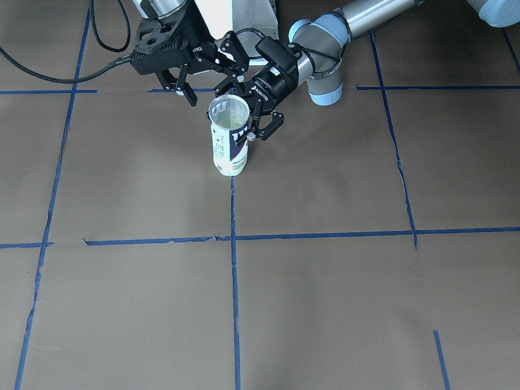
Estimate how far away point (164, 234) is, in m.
0.832
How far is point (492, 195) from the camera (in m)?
0.903
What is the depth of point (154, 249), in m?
0.814
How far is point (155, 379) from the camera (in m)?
0.719
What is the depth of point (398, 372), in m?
0.735
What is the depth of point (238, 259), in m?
0.816
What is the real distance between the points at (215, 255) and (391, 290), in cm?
37.8
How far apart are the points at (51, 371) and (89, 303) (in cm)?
13.2
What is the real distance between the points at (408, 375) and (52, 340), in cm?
68.2
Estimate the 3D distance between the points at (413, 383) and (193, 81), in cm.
84.4
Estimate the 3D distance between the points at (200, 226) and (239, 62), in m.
0.384
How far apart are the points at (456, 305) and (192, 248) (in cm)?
56.1
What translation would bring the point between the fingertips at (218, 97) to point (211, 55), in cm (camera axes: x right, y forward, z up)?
-0.2, -8.1, 4.5
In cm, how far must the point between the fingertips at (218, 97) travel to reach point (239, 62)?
9.4
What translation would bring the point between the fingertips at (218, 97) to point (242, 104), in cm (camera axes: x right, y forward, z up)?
3.6, 9.1, 0.9
